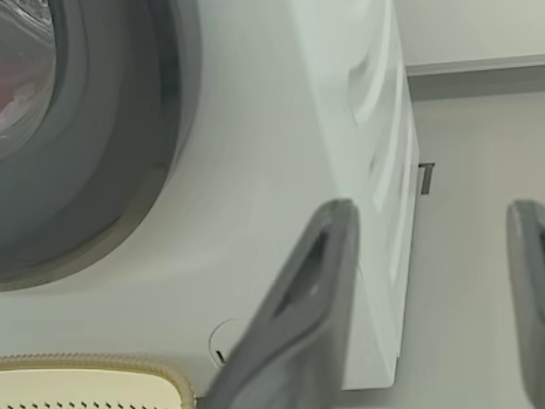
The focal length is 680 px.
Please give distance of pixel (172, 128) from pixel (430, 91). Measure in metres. 0.807 metres.
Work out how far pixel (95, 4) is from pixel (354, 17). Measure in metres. 0.189 metres.
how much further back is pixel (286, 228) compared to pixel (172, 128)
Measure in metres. 0.080 metres.
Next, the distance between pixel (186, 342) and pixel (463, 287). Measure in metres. 0.301 metres.
